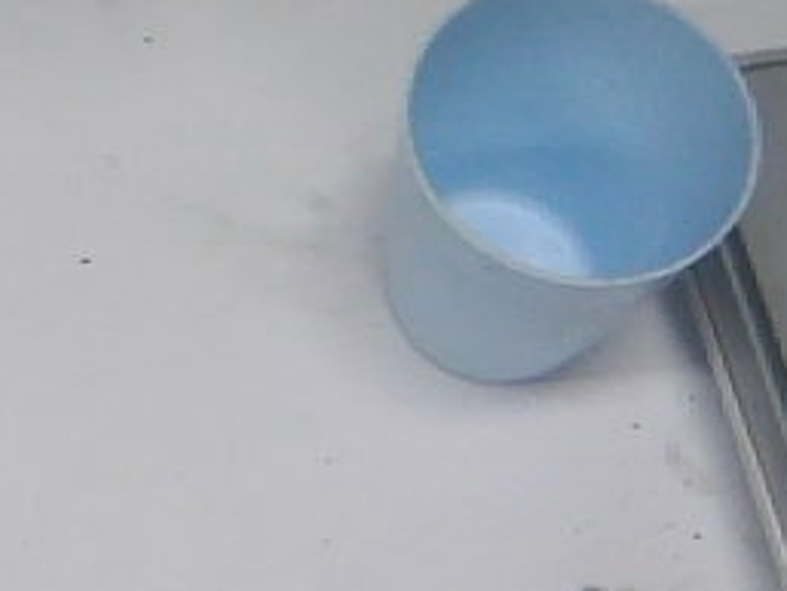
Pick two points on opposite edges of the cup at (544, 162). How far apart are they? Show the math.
Physical size ≈ 9.4 cm
Endpoints: (387, 294), (703, 31)
Size in the image = √((703 − 387)² + (294 − 31)²) = 411 px
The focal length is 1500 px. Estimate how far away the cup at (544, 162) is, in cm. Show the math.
Depth = focal length × physical size / size in the image = 1500 × 9.4 / 411 = 34.3 cm
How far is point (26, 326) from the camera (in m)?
0.38
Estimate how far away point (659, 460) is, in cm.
37.7
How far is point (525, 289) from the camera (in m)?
0.31
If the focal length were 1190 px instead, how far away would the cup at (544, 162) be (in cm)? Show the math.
Depth = focal length × physical size / size in the image = 1190 × 9.4 / 411 = 27.2 cm
